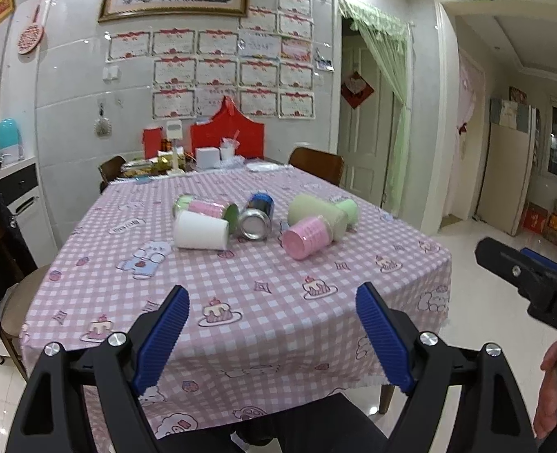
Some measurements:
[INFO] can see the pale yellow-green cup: Yep.
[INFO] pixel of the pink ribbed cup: (307, 237)
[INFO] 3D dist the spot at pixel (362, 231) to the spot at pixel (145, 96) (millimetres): 1388
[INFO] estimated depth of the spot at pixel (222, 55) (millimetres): 1266
